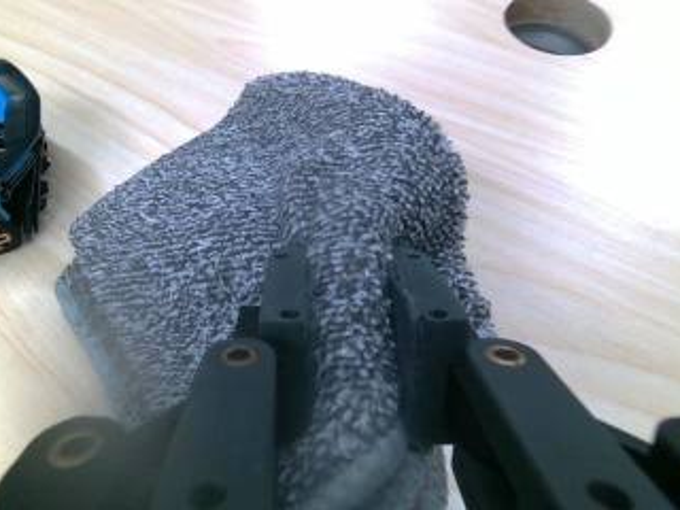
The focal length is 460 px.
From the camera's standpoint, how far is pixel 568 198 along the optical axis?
18.3cm

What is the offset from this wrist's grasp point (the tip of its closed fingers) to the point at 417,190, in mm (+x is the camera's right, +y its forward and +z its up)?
(19, 2, 22)

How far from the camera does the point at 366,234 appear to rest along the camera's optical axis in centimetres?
9.7

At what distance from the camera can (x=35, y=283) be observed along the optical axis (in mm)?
160

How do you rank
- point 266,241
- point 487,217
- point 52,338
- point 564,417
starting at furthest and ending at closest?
point 487,217 → point 52,338 → point 266,241 → point 564,417

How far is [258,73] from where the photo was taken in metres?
0.215

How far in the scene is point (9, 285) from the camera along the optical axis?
15.9cm

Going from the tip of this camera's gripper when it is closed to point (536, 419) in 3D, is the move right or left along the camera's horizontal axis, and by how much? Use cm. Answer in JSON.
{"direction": "right", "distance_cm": 2.4}

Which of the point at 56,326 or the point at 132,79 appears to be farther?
the point at 132,79

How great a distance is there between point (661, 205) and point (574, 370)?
0.079 m

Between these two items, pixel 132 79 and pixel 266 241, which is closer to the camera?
pixel 266 241

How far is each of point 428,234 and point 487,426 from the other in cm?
6.2

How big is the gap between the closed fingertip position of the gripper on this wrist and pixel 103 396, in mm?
89

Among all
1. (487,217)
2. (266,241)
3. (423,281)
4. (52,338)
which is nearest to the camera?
(423,281)

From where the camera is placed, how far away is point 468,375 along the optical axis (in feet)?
0.229

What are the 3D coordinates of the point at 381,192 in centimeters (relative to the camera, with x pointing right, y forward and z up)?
(0.9, 10.6, 1.4)

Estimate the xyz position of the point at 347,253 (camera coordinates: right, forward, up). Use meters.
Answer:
(0.001, 0.093, 0.000)

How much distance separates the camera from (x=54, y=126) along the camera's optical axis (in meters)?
0.197

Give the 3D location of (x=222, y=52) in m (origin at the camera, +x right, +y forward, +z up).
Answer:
(-0.058, 0.222, 0.099)

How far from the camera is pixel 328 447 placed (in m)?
0.071

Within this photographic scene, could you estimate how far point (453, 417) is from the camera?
7.5 centimetres

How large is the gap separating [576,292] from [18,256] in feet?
0.664

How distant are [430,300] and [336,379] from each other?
0.020 metres

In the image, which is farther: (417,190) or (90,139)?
(90,139)

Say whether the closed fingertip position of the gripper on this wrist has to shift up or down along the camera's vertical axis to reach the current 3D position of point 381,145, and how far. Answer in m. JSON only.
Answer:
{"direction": "up", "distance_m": 0.035}

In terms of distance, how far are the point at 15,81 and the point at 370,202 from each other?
15.4 cm

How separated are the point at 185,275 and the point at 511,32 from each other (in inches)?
8.07
